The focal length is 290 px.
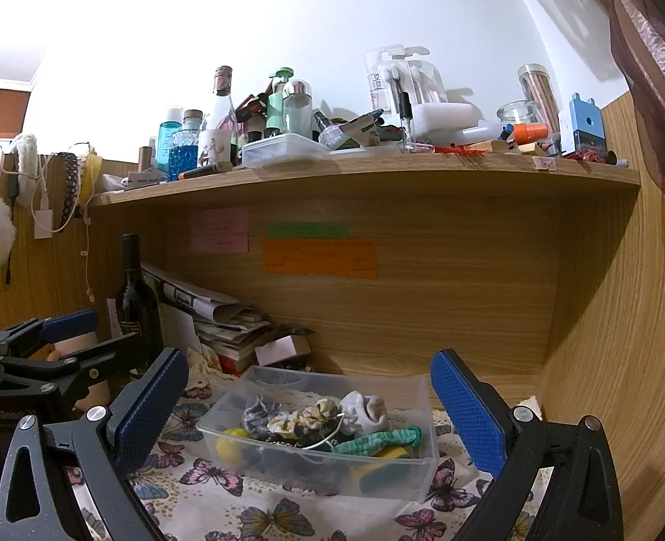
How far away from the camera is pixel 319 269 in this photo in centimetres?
49.3

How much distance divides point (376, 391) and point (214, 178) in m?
0.344

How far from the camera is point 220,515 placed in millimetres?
199

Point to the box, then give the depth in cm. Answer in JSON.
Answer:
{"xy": [424, 430], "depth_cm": 27.9}

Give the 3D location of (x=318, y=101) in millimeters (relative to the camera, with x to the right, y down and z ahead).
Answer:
(-20, -302, 457)

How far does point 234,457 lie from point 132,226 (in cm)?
48.1

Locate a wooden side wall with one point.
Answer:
[621, 336]

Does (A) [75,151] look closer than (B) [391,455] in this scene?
No

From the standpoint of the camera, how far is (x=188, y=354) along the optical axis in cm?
44.5

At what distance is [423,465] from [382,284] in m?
0.294

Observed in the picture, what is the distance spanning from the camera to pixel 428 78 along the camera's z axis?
13.97 inches

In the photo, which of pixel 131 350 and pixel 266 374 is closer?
pixel 131 350

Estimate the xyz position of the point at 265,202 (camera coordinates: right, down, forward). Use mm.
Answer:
(-119, -121, 501)

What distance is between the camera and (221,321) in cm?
44.6

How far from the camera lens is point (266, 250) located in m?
0.516

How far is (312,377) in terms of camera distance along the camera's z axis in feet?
1.294

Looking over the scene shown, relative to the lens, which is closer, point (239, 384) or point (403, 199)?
point (239, 384)

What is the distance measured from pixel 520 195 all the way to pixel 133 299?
0.585m

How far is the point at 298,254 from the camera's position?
0.500m
